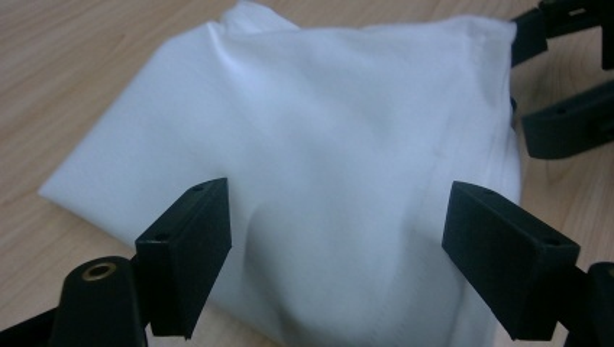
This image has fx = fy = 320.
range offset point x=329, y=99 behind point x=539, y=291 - 8 cm
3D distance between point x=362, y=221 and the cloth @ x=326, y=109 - 6 cm
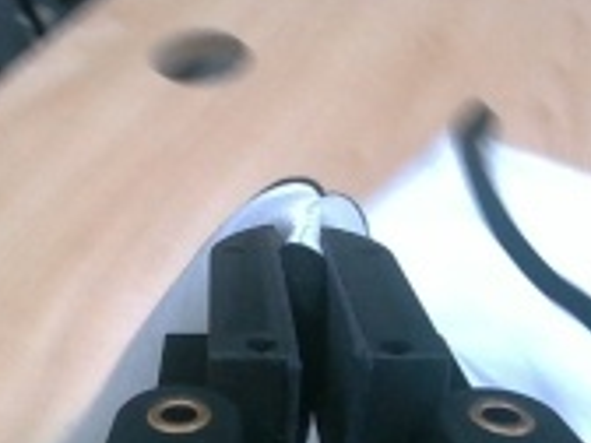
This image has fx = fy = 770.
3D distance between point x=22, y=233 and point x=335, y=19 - 21 cm
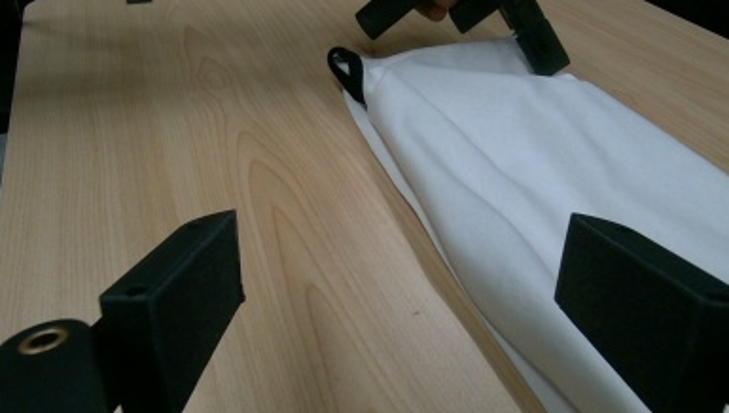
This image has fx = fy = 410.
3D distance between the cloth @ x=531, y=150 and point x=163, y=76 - 25 cm
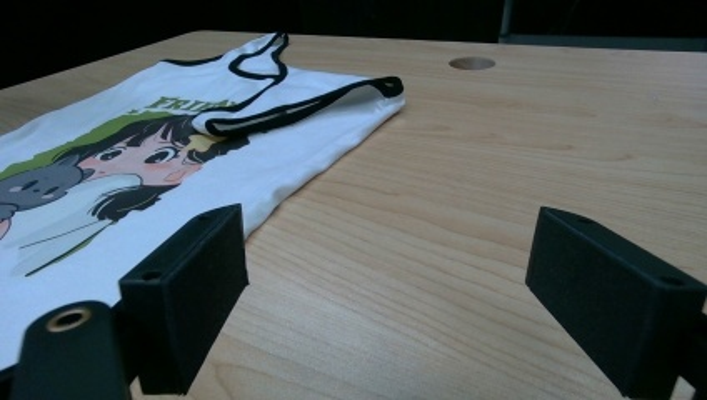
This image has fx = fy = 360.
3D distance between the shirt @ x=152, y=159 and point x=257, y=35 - 42 cm
